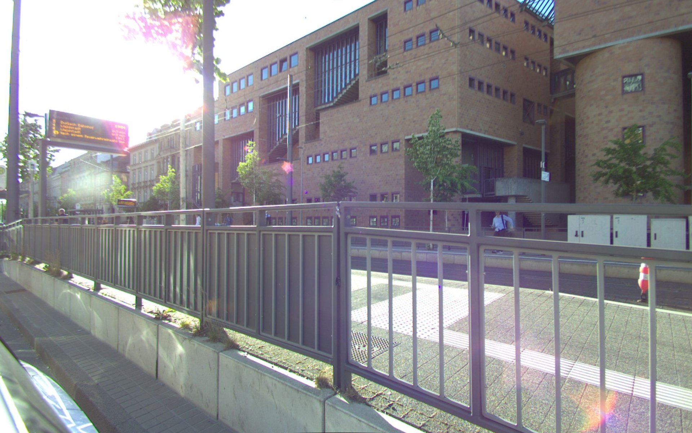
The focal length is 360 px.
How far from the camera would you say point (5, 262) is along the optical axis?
9.22 m

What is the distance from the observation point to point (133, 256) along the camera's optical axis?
3930 millimetres

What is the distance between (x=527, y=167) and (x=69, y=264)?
38.3 m

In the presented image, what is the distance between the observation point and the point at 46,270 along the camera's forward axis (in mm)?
6429

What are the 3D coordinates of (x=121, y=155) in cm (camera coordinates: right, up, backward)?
(-560, 148, -917)

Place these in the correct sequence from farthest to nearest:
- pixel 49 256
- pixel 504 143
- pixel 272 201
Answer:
1. pixel 504 143
2. pixel 49 256
3. pixel 272 201

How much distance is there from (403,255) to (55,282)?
32.7 feet

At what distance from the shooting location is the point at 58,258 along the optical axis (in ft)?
19.5

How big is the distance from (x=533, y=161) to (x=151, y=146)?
204 feet

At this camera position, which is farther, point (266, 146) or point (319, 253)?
point (266, 146)

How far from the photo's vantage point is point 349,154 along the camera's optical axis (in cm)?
3461

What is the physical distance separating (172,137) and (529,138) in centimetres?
5259

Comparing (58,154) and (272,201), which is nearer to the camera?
(272,201)

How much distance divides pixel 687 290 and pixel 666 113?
861 inches

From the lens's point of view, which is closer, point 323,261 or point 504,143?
point 323,261

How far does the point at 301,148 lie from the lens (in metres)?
39.0

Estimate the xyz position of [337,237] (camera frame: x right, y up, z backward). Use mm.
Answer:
(-179, -1114, -18877)

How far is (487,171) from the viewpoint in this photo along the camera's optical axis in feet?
119

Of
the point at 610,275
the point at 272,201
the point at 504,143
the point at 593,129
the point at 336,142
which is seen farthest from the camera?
the point at 336,142

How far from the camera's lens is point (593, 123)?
2482cm

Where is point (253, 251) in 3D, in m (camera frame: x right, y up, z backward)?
(-4.43, -1.78, -18.30)

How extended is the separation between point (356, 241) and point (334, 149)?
19415 millimetres

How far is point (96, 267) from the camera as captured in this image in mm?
4641
